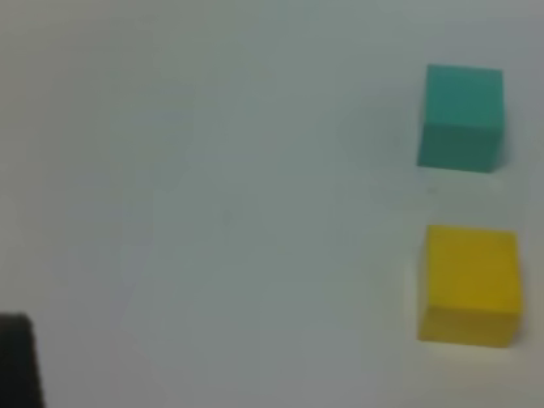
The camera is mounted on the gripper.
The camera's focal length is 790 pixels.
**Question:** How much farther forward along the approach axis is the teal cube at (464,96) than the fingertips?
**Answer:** Around 0.287m forward.

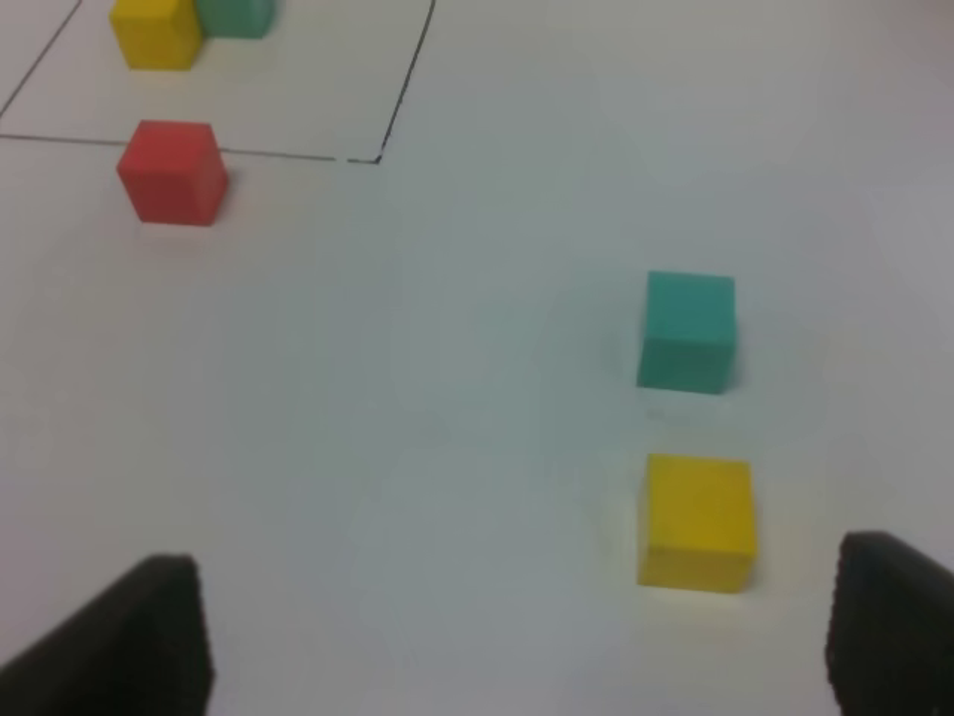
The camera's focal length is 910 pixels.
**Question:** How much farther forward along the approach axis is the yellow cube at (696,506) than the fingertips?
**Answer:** Around 0.200m forward.

